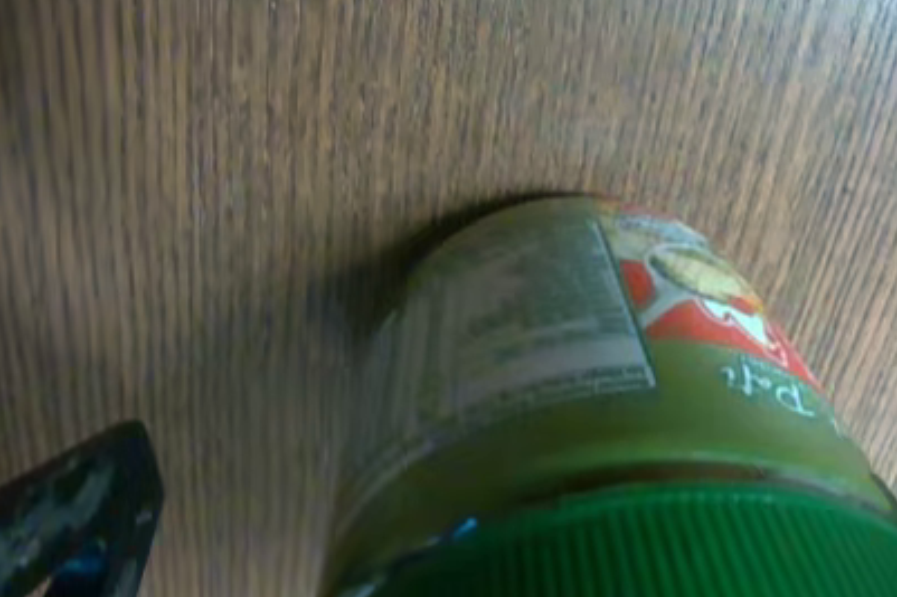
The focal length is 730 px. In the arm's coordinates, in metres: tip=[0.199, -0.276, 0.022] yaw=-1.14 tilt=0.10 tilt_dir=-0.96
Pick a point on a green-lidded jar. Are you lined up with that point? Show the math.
Green-lidded jar: pixel (593, 421)
Spot straight below the gripper: (523, 322)
Offset right in the image ≈ 0.003 m
Offset up in the image ≈ 0.025 m, ignoring height (the point only appears below the landing spot because of the viewpoint)
Image right, in the arm's axes = (cos(yaw), sin(yaw)) = (cos(-1.14), sin(-1.14)) = (0.418, -0.909)
Image up, in the arm's axes = (-sin(yaw), cos(yaw)) = (0.909, 0.418)
Move = offset right * image right + offset up * image up = 0.003 * (0.418, -0.909) + 0.025 * (0.909, 0.418) = (0.024, 0.008) m
Target = tip + move = (0.199, -0.276) + (0.024, 0.008) = (0.223, -0.268) m
Distance to move = sqrt(0.024^2 + 0.008^2) = 0.025 m
Lined up (within 0.02 m)? 0.025 >= 0.02, so no
